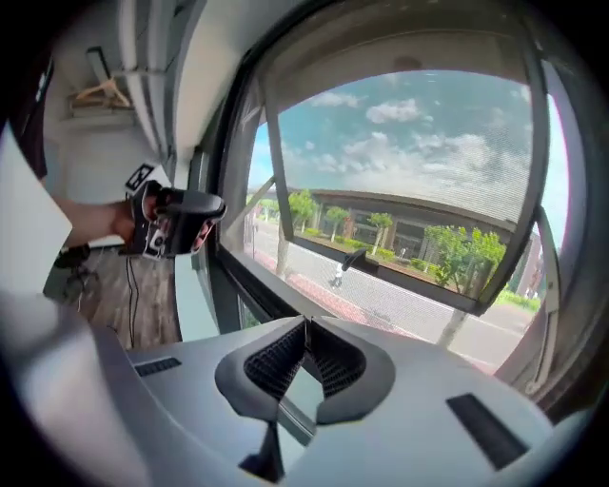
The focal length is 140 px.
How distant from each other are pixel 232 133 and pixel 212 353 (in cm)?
56.4

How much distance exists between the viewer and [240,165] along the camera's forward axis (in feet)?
1.46

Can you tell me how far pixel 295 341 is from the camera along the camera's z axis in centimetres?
8.9

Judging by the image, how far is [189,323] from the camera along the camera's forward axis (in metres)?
0.91

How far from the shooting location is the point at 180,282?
138.8cm

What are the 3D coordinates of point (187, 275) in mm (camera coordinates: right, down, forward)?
(-1587, 390, 1546)

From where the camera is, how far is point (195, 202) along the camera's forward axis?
6.36 inches

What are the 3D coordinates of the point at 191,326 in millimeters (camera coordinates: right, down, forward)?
(-958, 666, 893)

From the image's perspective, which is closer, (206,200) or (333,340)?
(333,340)

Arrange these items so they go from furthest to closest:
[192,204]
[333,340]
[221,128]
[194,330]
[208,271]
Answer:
[194,330], [208,271], [221,128], [192,204], [333,340]

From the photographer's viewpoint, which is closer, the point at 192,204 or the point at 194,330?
the point at 192,204

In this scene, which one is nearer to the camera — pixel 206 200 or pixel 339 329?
pixel 339 329

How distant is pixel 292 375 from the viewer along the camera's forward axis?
84mm

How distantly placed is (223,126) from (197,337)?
1.32m

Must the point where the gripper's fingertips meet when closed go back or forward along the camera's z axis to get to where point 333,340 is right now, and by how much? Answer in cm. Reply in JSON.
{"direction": "back", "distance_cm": 3.0}

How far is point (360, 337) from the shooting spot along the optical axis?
2.70 inches

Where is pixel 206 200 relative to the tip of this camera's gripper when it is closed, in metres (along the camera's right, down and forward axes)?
(-0.136, -0.117, 0.064)

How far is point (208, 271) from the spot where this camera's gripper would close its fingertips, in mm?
555

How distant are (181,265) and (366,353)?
8.425 feet

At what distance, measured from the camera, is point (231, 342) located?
6.2 centimetres

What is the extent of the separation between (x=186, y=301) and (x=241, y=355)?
1.68 metres

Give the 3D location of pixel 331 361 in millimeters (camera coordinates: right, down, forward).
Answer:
(15, 76, 78)

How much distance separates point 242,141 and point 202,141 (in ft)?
4.52

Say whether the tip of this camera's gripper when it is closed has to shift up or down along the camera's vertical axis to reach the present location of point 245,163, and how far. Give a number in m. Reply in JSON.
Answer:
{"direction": "up", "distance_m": 0.358}

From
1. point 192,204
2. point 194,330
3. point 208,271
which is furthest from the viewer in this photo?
point 194,330

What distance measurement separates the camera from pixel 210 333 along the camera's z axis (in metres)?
0.89

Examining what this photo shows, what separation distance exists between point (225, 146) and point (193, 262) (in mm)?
2064
